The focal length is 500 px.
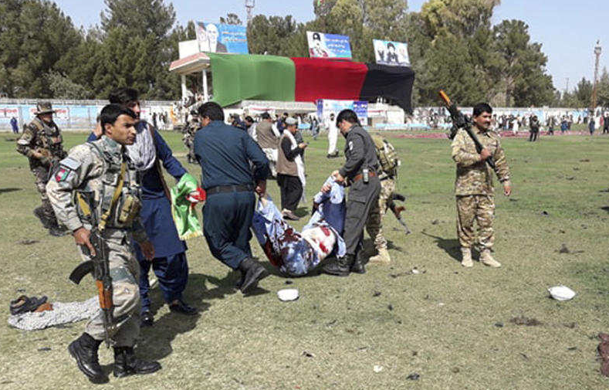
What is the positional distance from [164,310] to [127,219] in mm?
1823

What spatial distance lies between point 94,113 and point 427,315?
150ft

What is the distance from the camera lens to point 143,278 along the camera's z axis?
4694 millimetres

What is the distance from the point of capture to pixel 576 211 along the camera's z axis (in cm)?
974

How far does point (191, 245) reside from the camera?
760 cm

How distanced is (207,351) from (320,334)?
1.01 m

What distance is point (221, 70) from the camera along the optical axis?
159ft

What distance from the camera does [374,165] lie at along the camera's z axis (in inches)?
242

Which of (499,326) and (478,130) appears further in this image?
(478,130)

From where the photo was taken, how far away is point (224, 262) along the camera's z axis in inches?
205

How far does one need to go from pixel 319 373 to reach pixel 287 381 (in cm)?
26

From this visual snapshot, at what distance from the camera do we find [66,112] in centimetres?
4400

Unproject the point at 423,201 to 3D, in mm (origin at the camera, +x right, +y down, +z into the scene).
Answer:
(2697, 140, 11142)

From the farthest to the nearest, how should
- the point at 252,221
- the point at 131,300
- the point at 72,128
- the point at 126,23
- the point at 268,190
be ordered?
the point at 126,23 > the point at 72,128 > the point at 268,190 > the point at 252,221 > the point at 131,300

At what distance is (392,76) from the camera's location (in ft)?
193

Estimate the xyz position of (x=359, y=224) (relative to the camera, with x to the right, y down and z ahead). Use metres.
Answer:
(0.68, 0.36, 6.08)

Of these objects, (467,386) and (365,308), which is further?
(365,308)

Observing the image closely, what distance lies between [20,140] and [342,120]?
545 centimetres

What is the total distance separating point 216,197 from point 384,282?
2.29 m

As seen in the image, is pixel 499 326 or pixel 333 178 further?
pixel 333 178

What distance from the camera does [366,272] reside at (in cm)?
630

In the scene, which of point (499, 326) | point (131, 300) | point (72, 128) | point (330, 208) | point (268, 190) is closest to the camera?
point (131, 300)

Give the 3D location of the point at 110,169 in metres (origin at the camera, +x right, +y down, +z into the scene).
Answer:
(-1.36, -0.18, 3.55)
